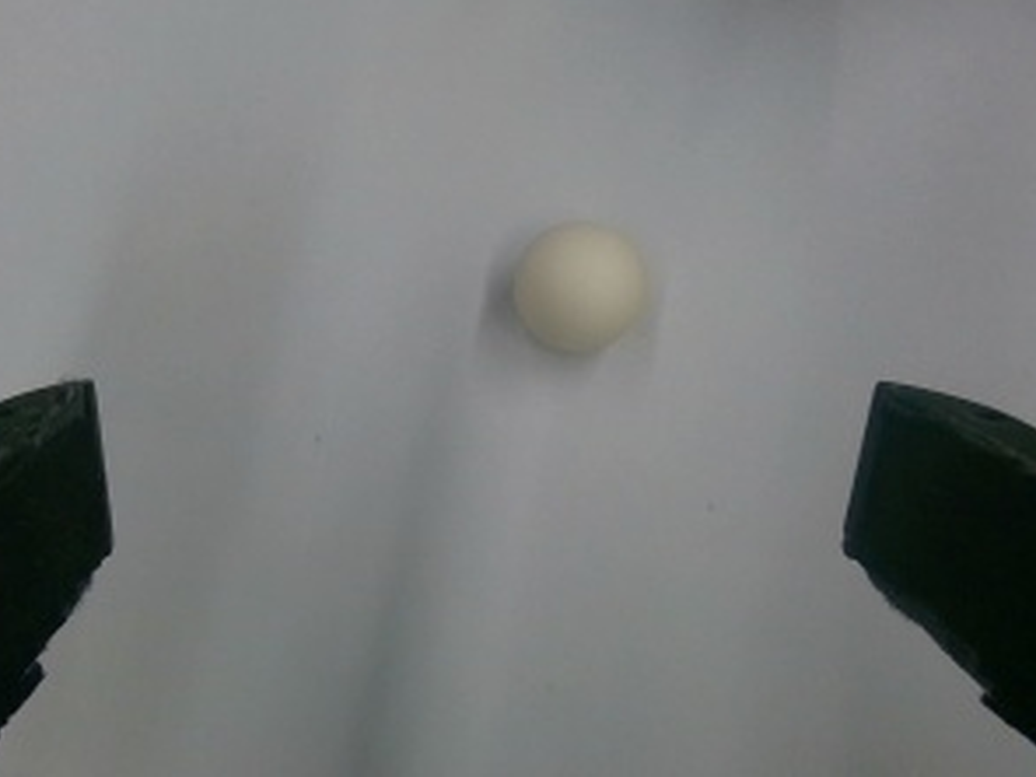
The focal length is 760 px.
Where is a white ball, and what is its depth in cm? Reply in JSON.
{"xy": [582, 274], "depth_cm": 22.2}
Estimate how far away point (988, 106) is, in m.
0.26
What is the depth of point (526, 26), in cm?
28.9
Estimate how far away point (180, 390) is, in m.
0.27
